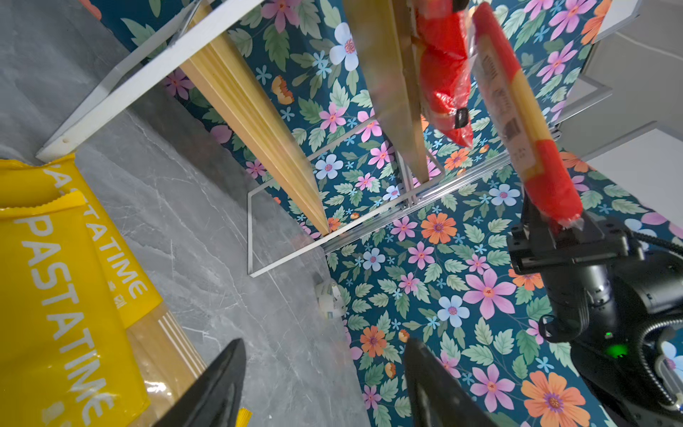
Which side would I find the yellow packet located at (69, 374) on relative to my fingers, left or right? left
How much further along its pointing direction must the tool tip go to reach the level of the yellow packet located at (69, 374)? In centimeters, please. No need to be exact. 3
